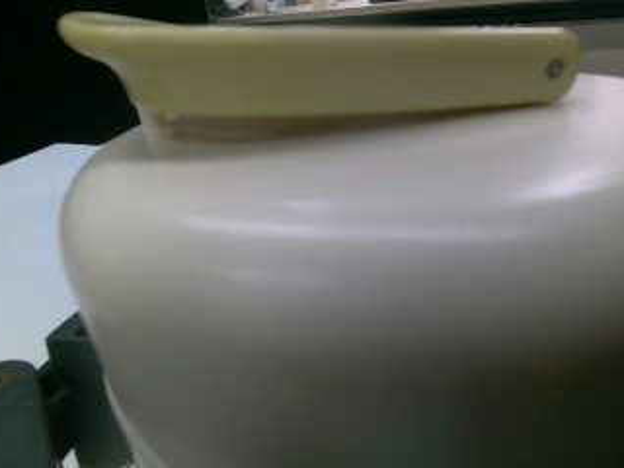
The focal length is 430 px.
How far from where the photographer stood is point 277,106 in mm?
66

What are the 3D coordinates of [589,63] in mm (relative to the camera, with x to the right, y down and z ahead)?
(803, -495, 1147)

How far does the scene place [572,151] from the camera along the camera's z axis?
0.187 ft

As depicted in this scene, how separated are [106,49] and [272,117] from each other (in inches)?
0.99

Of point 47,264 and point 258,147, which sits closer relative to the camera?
point 258,147

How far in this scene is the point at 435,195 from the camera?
53 millimetres

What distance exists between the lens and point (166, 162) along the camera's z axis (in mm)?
69

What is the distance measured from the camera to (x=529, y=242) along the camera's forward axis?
0.047m

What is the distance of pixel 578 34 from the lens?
1.130 metres

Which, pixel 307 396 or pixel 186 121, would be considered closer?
pixel 307 396

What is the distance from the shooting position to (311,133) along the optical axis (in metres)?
0.070

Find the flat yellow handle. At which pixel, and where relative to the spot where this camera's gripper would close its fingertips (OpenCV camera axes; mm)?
(330, 63), offset (-17, -31, -49)

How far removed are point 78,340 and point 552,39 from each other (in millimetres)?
87

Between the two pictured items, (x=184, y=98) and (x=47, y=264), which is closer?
(x=184, y=98)

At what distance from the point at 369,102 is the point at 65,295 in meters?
0.268

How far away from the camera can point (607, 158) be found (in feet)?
0.179

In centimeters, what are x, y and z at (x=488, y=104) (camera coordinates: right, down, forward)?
(3.0, -2.2, 6.9)
